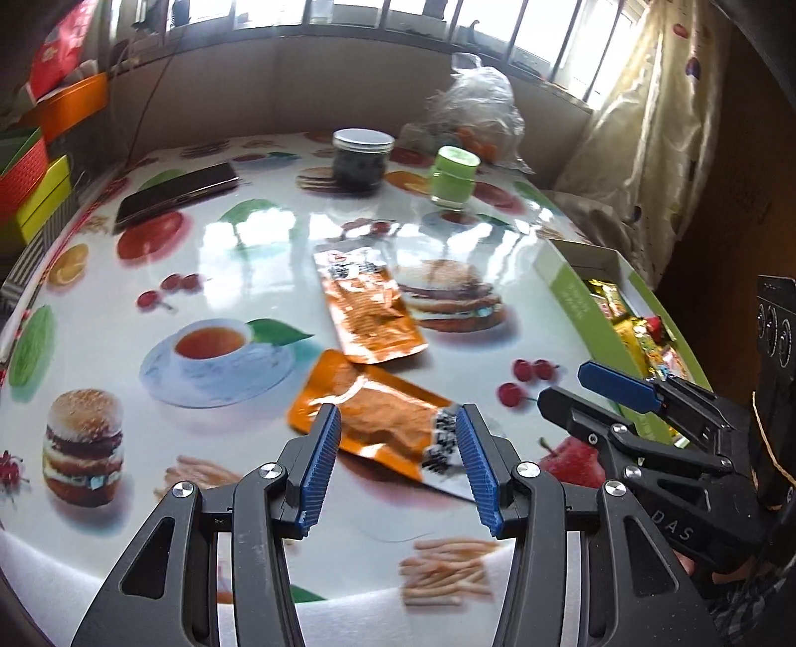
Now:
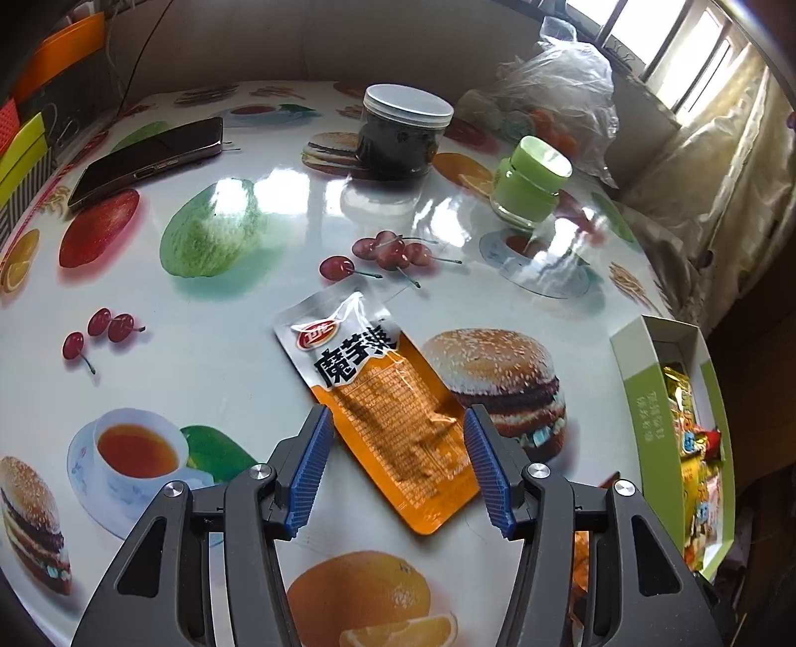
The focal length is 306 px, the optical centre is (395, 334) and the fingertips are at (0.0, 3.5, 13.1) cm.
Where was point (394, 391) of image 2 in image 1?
[377, 287]
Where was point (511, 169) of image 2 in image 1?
[437, 171]
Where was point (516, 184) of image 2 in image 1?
[442, 179]
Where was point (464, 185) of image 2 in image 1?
[409, 189]
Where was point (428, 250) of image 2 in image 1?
[389, 225]
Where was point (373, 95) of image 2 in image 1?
[339, 137]
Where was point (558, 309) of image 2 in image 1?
[485, 249]
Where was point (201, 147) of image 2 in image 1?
[224, 181]
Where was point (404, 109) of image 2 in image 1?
[360, 143]
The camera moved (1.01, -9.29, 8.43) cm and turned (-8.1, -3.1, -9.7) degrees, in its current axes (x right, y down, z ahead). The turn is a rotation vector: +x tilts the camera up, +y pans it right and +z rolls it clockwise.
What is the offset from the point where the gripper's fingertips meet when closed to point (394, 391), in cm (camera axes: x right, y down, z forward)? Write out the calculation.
In image 1: (377, 287)
Lens distortion: small
Without the rotation = (377, 287) rotated by (8.1, 3.1, 9.7) degrees = (405, 241)
Shift in y = 241 - 391 = -150 px
Pixels from centre = 241 - 334 = -93 px
Depth = (focal length * move down - pixels from centre * move ahead) / shift = (306 * (-9.29) - (-93) * 8.43) / (-150) = (-2842.74 - (-783.99)) / (-150) = -2058.75 / (-150) = 13.7 cm
Right of the camera = (x - centre x) * depth / focal length = (394 - 395) * 13.7 / 306 = 0.0 cm
Down from the camera = (y - centre y) * depth / focal length = (391 - 334) * 13.7 / 306 = 2.6 cm
From the fingertips = (right, down, depth) - fingertips = (0.0, 2.6, 13.7) - (0.0, 3.5, 13.1) = (0.0, -0.9, 0.6) cm
Between the fingers? maybe
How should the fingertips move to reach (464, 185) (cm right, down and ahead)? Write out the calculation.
In image 1: (409, 189)
Lens distortion: noticeable, but triangulation still works here
Without the rotation = (409, 189) rotated by (8.1, 3.1, 9.7) degrees = (458, 137)
Shift in y = 137 - 185 = -48 px
Pixels from centre = 137 - 334 = -197 px
Depth = (focal length * move down - pixels from centre * move ahead) / shift = (306 * (-9.29) - (-197) * 8.43) / (-48) = (-2842.74 - (-1660.71)) / (-48) = -1182.03 / (-48) = 24.6 cm
Right of the camera ~ 6.2 cm
Down from the camera ~ -13.2 cm
From the fingertips = (right, down, depth) - fingertips = (6.2, -13.2, 24.6) - (0.0, 3.5, 13.1) = (6.2, -16.7, 11.5) cm
Between the fingers? no
